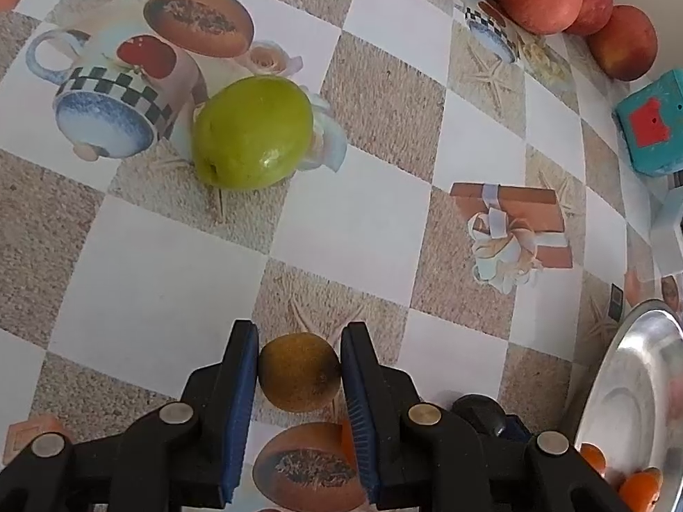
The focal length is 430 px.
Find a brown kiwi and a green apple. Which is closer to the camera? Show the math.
Brown kiwi: at (300, 369), depth ~ 10.9 cm
Green apple: at (253, 130), depth ~ 13.8 cm
Depths: 10.9 < 13.8
Closer to the camera: brown kiwi
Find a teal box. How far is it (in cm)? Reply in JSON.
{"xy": [647, 114], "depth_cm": 27.1}
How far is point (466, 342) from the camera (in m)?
0.184
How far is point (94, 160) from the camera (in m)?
0.148
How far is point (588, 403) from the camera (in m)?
0.163
